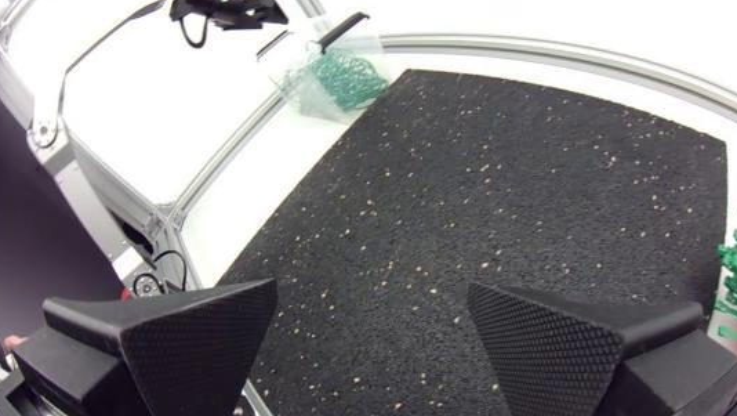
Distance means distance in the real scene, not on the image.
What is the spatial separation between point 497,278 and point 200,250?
0.572 m

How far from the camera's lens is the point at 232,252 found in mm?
534

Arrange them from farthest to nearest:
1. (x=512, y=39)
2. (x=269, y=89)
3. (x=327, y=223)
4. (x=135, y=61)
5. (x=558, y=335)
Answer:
1. (x=269, y=89)
2. (x=135, y=61)
3. (x=512, y=39)
4. (x=327, y=223)
5. (x=558, y=335)

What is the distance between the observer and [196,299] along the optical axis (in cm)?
6.3

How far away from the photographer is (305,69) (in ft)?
1.576

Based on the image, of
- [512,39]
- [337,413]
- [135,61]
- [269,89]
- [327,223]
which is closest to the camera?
[337,413]

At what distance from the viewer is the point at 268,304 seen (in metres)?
0.096

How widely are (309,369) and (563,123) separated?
442 millimetres

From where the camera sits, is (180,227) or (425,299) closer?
(425,299)

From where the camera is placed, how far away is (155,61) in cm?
57.8

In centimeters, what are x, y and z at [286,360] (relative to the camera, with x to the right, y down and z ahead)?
(-10.0, 18.4, 34.1)

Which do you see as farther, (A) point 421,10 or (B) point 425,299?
(A) point 421,10

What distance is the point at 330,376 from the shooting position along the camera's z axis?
12.02 inches

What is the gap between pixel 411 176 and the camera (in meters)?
0.421

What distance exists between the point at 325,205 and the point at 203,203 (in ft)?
1.398

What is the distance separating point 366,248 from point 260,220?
25.5 centimetres

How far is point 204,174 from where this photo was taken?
2.445ft

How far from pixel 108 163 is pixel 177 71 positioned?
0.293 metres

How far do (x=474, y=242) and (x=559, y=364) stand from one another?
11.14 inches

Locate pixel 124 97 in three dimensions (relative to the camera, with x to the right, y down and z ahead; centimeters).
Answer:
(-59.6, -26.7, 55.9)

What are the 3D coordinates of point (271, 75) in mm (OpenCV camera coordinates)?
(-205, -277, 595)

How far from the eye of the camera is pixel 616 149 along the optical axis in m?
0.289

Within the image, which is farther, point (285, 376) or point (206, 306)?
point (285, 376)
